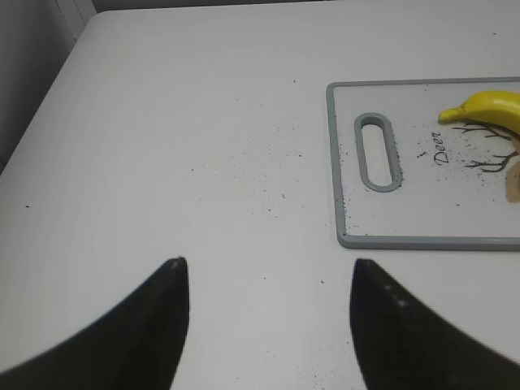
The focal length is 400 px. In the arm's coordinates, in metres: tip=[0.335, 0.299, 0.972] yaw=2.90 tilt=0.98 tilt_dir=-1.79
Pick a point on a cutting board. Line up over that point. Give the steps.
Cutting board: at (414, 187)
Where the gripper would land: below the image
Offset right in the image: about 0.142 m
Offset up in the image: about 0.186 m
Image right, in the arm's axes = (cos(yaw), sin(yaw)) = (cos(2.90), sin(2.90)) = (-0.971, 0.239)
Image up, in the arm's axes = (-sin(yaw), cos(yaw)) = (-0.239, -0.971)
Move = offset right * image right + offset up * image up = 0.142 * (-0.971, 0.239) + 0.186 * (-0.239, -0.971) = (-0.182, -0.147) m
Goal = tip + move = (0.335, 0.299) + (-0.182, -0.147) = (0.153, 0.152) m
Length of the move = sqrt((-0.182)^2 + (-0.147)^2) = 0.234 m
Lined up before moving (within 0.02 m)? 0.234 >= 0.02, so no
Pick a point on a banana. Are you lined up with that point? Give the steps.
Banana: at (493, 107)
Where the gripper would land: below the image
Offset right in the image: about 0.232 m
Offset up in the image: about 0.266 m
Image right, in the arm's axes = (cos(yaw), sin(yaw)) = (cos(2.90), sin(2.90)) = (-0.971, 0.239)
Image up, in the arm's axes = (-sin(yaw), cos(yaw)) = (-0.239, -0.971)
Move = offset right * image right + offset up * image up = 0.232 * (-0.971, 0.239) + 0.266 * (-0.239, -0.971) = (-0.289, -0.203) m
Goal = tip + move = (0.335, 0.299) + (-0.289, -0.203) = (0.046, 0.096) m
Length of the move = sqrt((-0.289)^2 + (-0.203)^2) = 0.353 m
Lined up (within 0.02 m)? 0.353 >= 0.02, so no
